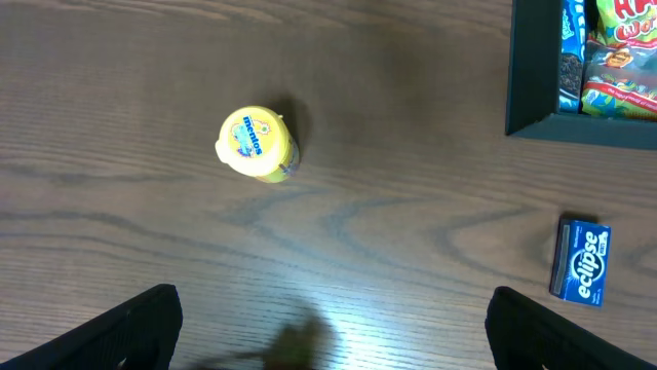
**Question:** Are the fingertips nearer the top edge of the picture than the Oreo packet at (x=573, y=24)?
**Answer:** no

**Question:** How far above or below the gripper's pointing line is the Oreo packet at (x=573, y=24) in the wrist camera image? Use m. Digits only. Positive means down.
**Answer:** -0.072

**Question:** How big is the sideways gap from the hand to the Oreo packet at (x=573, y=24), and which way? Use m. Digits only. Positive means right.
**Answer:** 0.227

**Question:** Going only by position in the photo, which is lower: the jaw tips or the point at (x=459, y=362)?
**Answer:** the point at (x=459, y=362)

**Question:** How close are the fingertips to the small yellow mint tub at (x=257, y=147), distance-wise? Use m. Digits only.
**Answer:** 0.187

